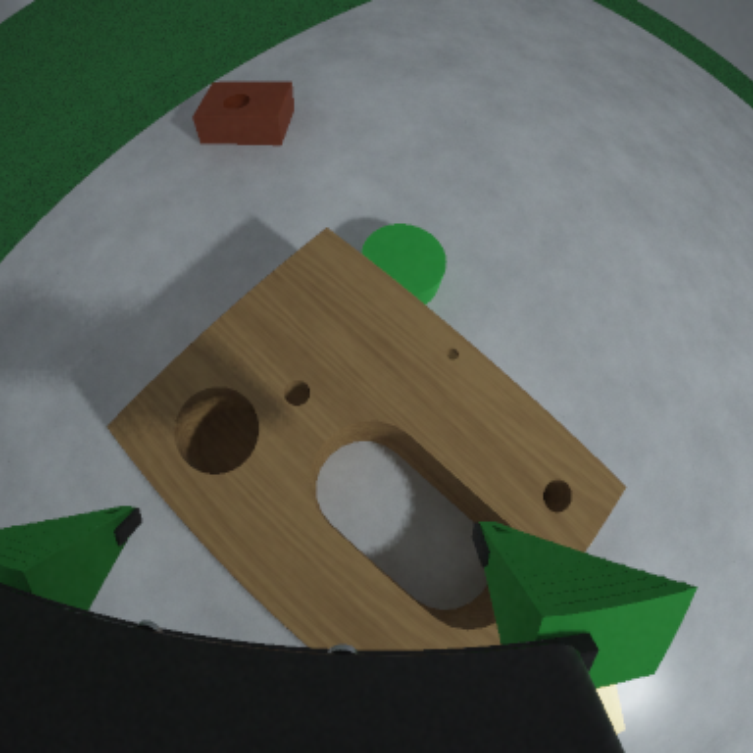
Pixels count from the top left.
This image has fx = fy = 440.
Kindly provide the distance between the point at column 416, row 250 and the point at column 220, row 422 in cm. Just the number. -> 14.8
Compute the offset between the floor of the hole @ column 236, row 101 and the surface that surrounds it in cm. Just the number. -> 0.7
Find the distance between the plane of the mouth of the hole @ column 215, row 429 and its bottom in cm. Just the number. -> 3.9
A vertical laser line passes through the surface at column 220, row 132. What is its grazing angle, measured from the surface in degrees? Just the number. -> 0
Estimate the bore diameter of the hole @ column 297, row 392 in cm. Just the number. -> 1.2
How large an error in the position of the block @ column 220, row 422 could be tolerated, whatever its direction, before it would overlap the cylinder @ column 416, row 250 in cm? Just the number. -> 0.5
